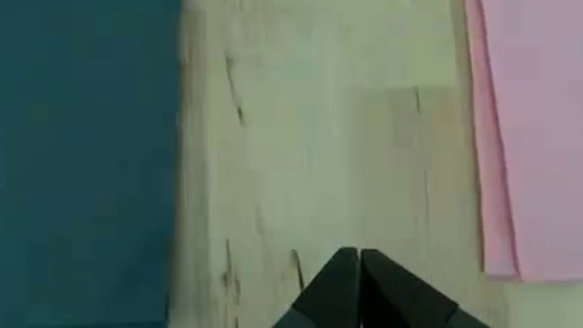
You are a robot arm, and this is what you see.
Prompt: how far point x=192, y=221 from point x=178, y=207
Answer in mm. Reply in plain English.
Response: Roughly 7 mm in a straight line.

Prompt: depth of point x=28, y=16 relative to point x=538, y=289, how much more
Answer in mm. Reply in plain English.
Response: The gap is 23 mm.

Prompt: How far is point x=195, y=138 from me, looking through this camera? Answer in mm. Reply in plain English.
Response: That's 158 mm.

Prompt: Please tell me the depth of point x=178, y=207 as seen from the camera. Answer in mm. Reply in plain English.
Response: 152 mm or so.

Prompt: Can you measure point x=538, y=289 to point x=314, y=142? Answer in mm. Reply in plain English.
Response: Approximately 90 mm.

Prompt: What is the distance between the camera and point x=192, y=221? Answer in mm. Reply in plain English.
Response: 150 mm from the camera.

Prompt: What is the distance between the camera and point x=472, y=144? Answer in mm. Reply in plain English.
Response: 159 mm.

